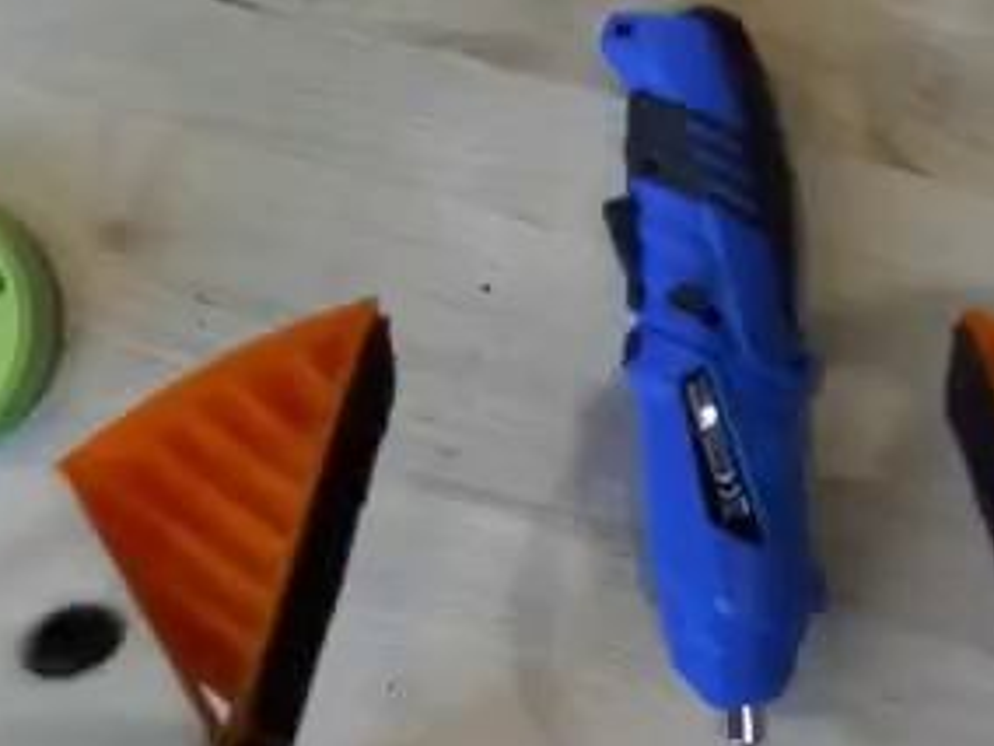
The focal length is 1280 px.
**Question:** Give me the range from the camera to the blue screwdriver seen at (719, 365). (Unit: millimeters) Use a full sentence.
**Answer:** The blue screwdriver seen at (719, 365) sits 360 millimeters from the camera.

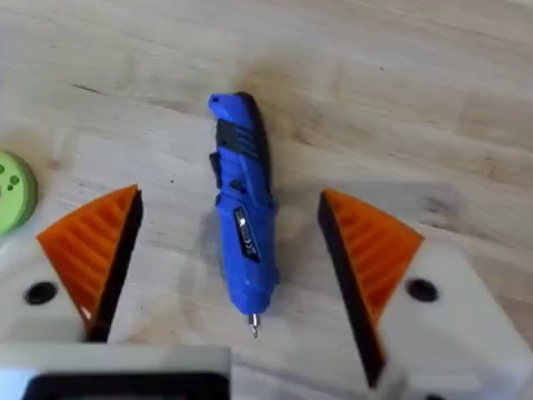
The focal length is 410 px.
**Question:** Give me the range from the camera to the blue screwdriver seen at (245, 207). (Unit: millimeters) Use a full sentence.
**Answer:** The blue screwdriver seen at (245, 207) sits 360 millimeters from the camera.

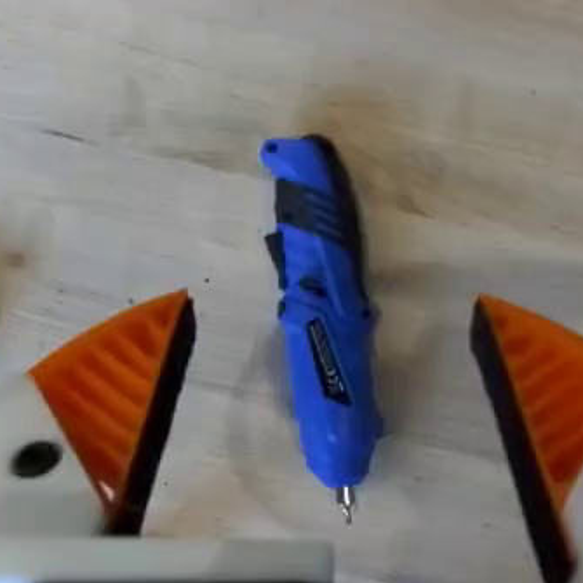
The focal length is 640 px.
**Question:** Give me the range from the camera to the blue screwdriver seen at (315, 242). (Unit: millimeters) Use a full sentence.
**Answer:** The blue screwdriver seen at (315, 242) sits 358 millimeters from the camera.

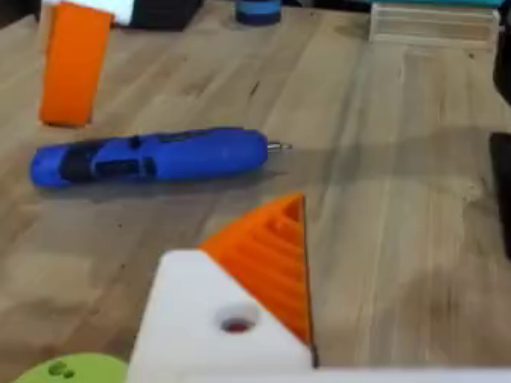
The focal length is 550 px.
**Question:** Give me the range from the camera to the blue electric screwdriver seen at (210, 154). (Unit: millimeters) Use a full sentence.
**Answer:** The blue electric screwdriver seen at (210, 154) sits 488 millimeters from the camera.

